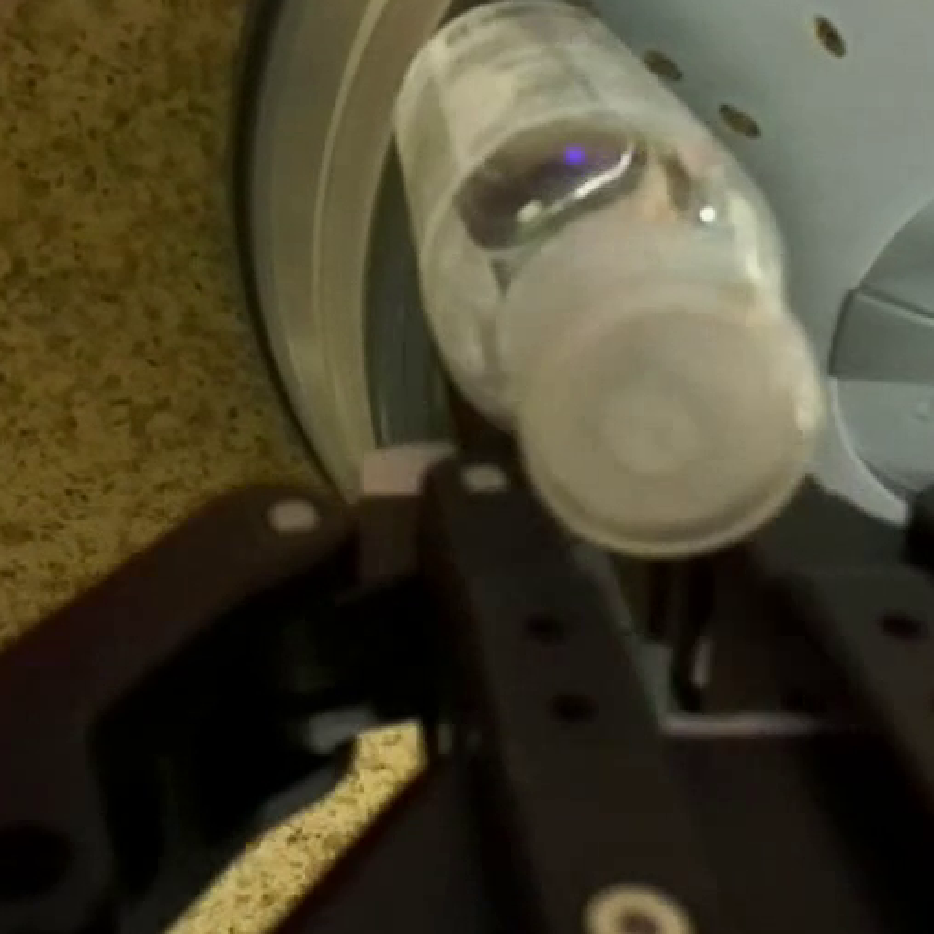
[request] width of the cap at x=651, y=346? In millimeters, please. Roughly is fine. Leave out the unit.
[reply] 24
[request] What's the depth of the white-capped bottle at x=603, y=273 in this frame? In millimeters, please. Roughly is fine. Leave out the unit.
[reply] 116
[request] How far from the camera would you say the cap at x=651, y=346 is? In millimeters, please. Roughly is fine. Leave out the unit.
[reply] 110
